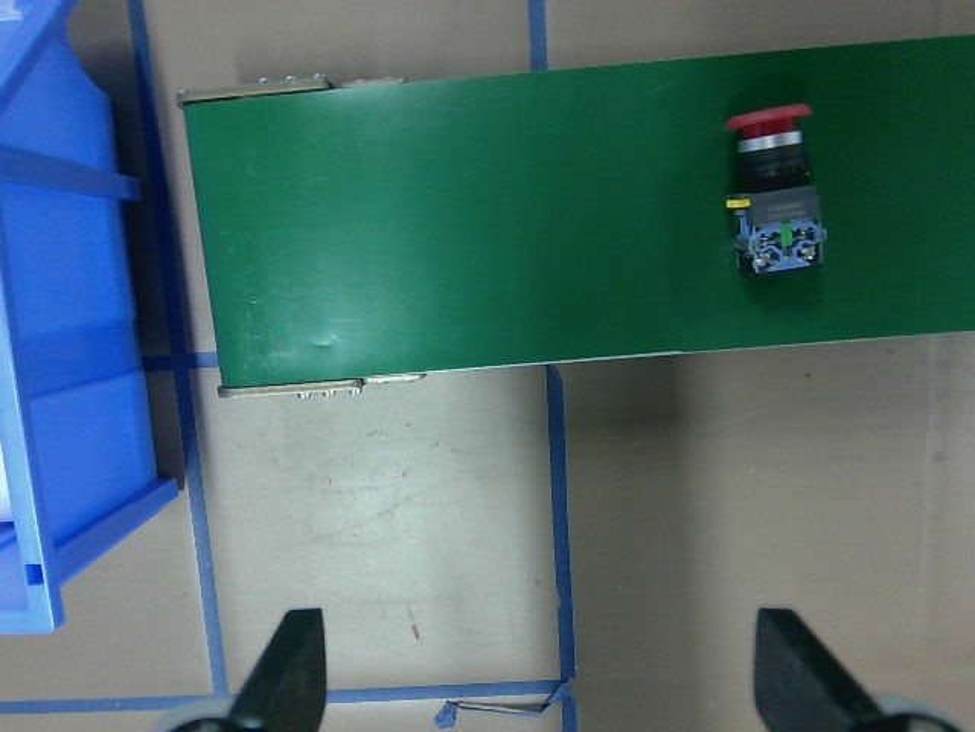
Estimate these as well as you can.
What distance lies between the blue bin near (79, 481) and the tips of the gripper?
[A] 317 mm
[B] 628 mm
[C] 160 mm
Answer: A
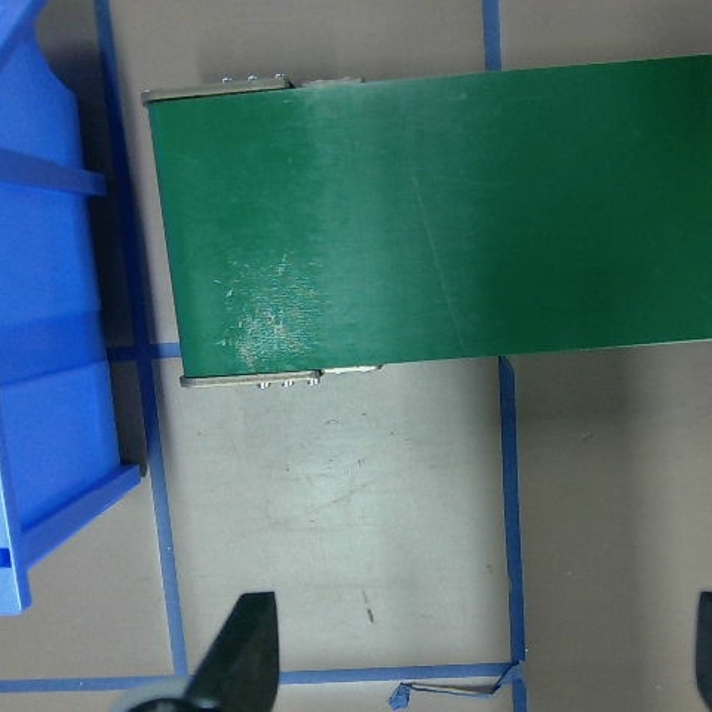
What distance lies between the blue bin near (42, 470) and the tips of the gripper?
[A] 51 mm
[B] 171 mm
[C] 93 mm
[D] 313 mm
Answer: D
